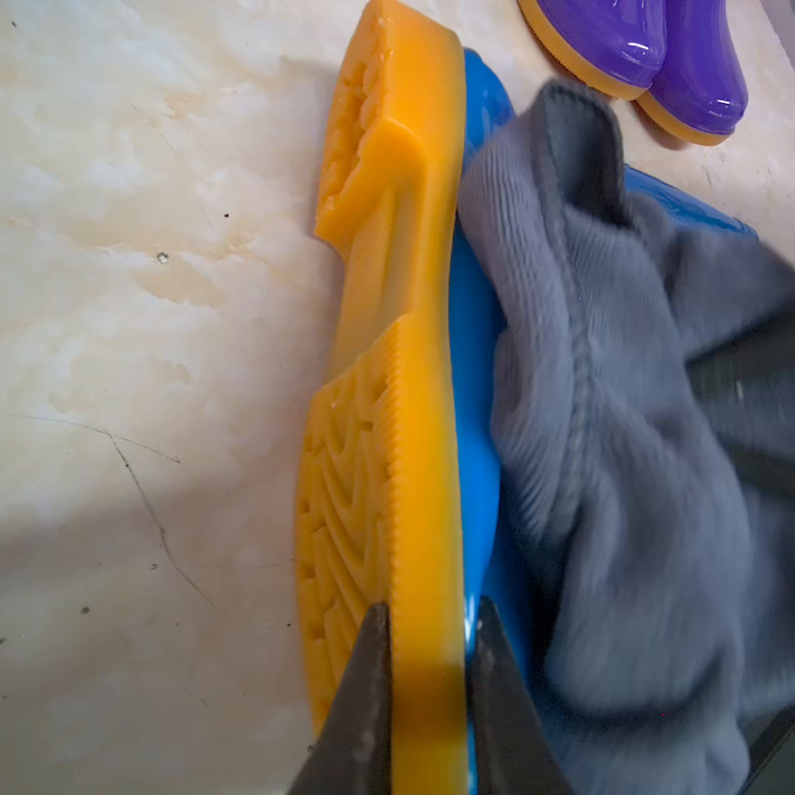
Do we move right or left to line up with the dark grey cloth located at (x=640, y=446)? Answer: right
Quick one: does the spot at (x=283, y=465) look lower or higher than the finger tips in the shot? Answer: higher
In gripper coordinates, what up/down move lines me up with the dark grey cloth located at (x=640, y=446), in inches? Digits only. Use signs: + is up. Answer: 1.2
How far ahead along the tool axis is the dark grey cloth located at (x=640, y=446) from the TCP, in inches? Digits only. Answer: 0.8
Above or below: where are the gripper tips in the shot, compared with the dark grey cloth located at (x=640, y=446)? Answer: below
